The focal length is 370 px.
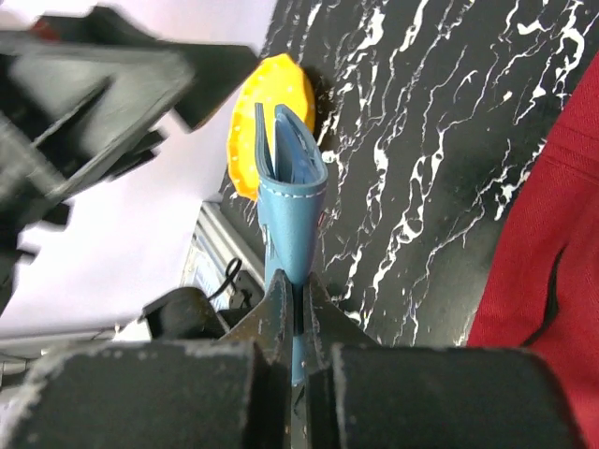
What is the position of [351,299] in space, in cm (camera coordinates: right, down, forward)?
(5.0, 7.3, 37.8)

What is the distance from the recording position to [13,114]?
0.162m

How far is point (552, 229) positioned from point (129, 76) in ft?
0.762

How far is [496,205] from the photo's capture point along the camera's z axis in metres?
0.269

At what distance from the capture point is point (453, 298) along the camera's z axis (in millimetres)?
290

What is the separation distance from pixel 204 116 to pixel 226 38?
0.370 m

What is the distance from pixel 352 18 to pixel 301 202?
1.246ft

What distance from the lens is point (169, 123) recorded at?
1.900 feet

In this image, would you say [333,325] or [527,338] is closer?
[333,325]

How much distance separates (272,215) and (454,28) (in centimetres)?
28.6

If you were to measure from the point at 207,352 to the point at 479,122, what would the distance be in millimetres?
302

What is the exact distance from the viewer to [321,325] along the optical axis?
8.8cm

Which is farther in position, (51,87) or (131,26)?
(131,26)

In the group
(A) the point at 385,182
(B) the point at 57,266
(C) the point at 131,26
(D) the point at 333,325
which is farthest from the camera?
(B) the point at 57,266

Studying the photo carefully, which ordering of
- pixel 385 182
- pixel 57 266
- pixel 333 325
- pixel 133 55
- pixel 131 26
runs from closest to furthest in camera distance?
1. pixel 333 325
2. pixel 133 55
3. pixel 131 26
4. pixel 385 182
5. pixel 57 266

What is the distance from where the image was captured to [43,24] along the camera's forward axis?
21.5 centimetres

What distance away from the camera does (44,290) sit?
616 millimetres

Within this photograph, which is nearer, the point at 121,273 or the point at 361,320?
the point at 361,320

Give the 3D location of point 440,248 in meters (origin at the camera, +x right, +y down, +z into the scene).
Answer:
(0.113, 0.016, 0.302)

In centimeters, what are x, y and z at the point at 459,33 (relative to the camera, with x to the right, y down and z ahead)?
(13.0, -16.3, 30.3)

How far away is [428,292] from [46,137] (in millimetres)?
280

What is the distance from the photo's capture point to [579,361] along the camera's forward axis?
0.574ft

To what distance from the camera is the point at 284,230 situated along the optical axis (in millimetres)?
117
